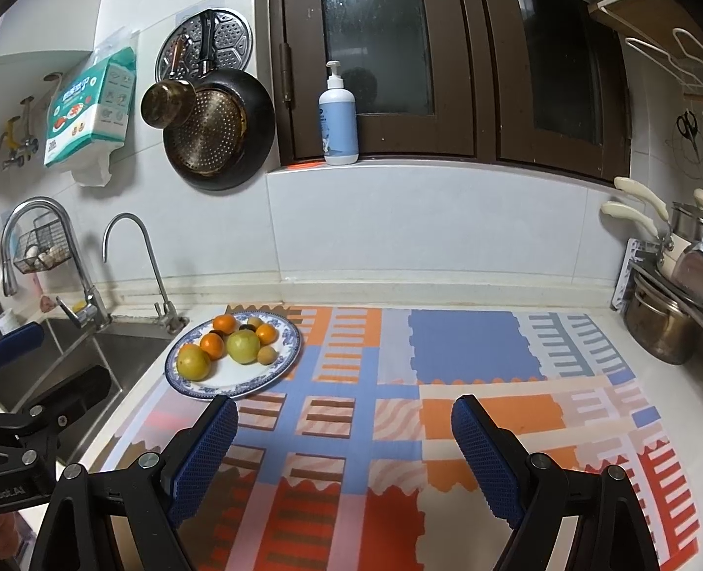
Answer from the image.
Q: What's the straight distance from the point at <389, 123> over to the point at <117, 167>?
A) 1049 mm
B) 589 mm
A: B) 589 mm
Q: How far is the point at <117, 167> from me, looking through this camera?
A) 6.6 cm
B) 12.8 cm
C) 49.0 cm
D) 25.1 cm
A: C) 49.0 cm
